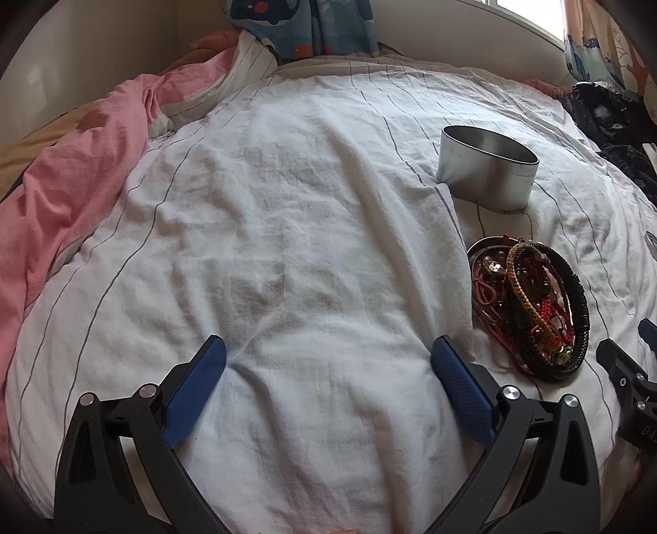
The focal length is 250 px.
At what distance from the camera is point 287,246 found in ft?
0.468

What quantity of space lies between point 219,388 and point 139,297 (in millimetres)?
83

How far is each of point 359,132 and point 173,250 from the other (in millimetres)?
222

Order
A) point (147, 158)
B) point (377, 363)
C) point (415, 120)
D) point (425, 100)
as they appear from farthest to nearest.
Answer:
point (425, 100) > point (415, 120) > point (147, 158) > point (377, 363)

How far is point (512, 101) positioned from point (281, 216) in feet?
2.689

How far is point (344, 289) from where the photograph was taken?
12.3 cm

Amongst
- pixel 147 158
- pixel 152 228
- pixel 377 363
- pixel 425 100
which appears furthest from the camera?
pixel 425 100

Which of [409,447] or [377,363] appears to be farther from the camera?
[377,363]

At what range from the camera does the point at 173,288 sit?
0.421 ft

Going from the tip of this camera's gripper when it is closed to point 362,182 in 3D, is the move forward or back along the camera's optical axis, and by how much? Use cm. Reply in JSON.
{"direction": "forward", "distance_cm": 4.1}

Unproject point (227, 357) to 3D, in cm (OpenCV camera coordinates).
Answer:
(-4.4, 4.0, 10.2)

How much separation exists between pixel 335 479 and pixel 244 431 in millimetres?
37

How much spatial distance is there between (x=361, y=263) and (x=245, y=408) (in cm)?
9.0

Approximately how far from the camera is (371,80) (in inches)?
21.11

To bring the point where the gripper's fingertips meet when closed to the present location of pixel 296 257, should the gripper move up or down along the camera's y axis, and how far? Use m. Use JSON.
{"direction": "up", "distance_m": 0.040}

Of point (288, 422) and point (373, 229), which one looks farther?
point (373, 229)

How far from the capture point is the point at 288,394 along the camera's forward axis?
0.085 meters

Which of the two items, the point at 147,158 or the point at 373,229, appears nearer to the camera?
the point at 373,229

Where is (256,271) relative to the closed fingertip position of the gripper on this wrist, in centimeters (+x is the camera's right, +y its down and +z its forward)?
(-3.6, -3.3, 0.0)

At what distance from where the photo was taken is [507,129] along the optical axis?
1.059 ft

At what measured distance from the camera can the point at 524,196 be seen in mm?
162

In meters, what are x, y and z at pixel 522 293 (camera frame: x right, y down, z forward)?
(0.084, 0.011, 0.084)

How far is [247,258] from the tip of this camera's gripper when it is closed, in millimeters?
60

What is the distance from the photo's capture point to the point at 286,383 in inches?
3.48

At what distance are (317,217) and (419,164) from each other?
13.1 cm

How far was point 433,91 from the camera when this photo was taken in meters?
0.488

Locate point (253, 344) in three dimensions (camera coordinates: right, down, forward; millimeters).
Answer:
(-32, 33, 103)
